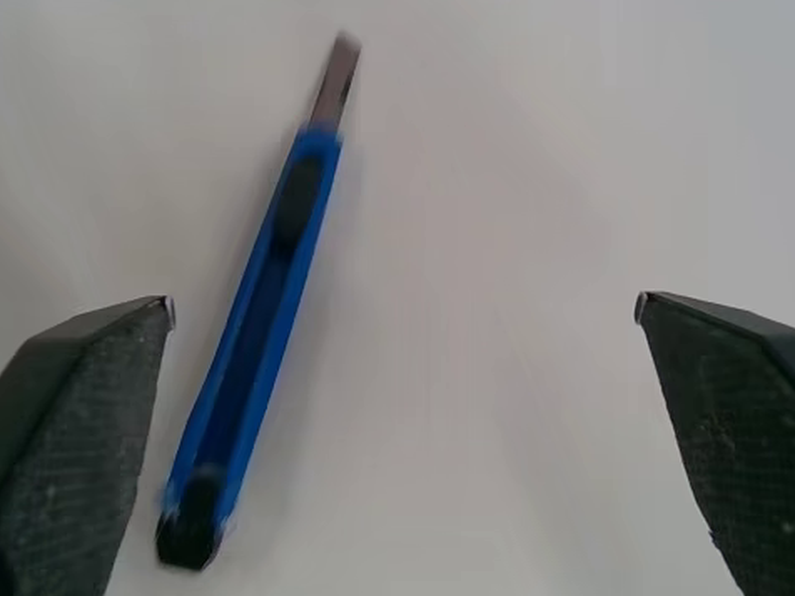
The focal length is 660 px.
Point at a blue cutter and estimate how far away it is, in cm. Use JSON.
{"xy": [204, 484], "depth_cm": 13.5}
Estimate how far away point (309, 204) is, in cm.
17.0
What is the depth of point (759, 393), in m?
0.072
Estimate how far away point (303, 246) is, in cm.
16.6
